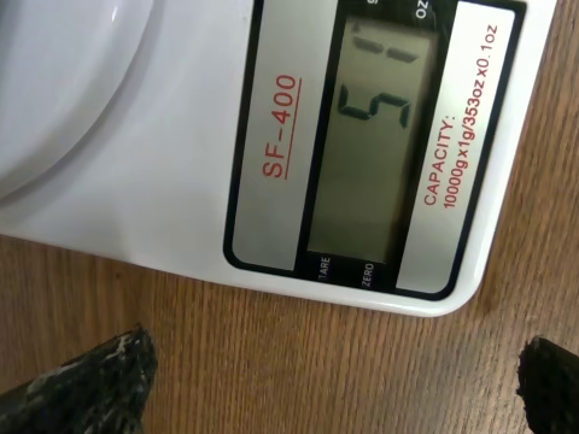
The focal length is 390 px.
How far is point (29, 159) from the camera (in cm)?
7.8
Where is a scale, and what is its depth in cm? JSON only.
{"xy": [259, 145], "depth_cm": 8.7}
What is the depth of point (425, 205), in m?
0.090
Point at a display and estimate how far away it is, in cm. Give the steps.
Pixel: (387, 50)
Edge pixels: (354, 257), (393, 24)
Apparent span = √((393 - 354)² + (257 - 24)²) = 236 px
Real span ≈ 5.2 cm
Distance from the camera = focal length · real span / apparent span = 390 · 5.2 / 236 = 8.6 cm
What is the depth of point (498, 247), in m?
0.106
